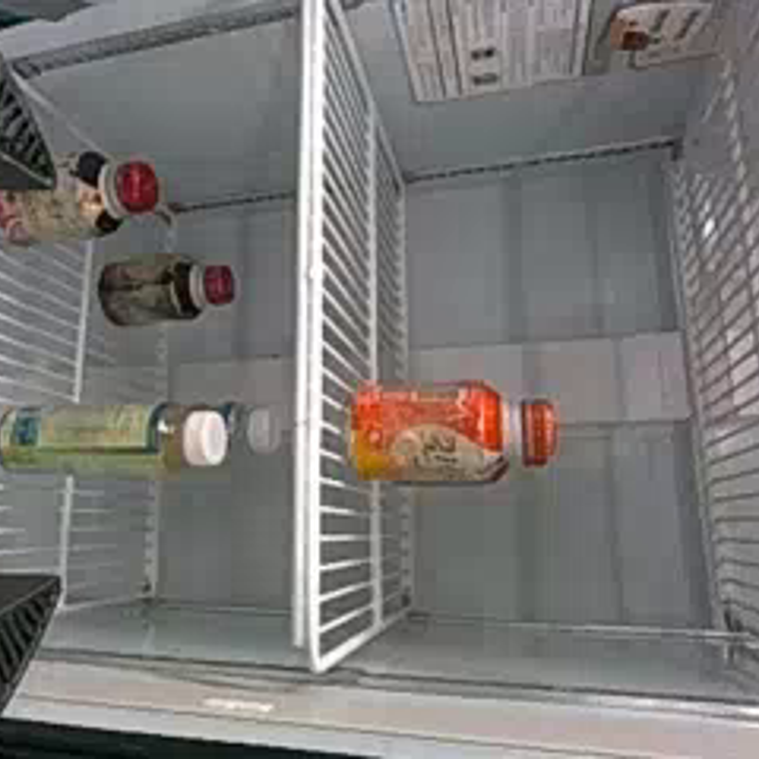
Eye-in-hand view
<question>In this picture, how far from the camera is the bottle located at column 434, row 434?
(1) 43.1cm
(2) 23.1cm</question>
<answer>1</answer>
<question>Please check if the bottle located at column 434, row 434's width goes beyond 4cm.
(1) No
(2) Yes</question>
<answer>2</answer>
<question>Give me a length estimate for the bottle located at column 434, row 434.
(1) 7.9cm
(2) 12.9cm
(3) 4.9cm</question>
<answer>2</answer>
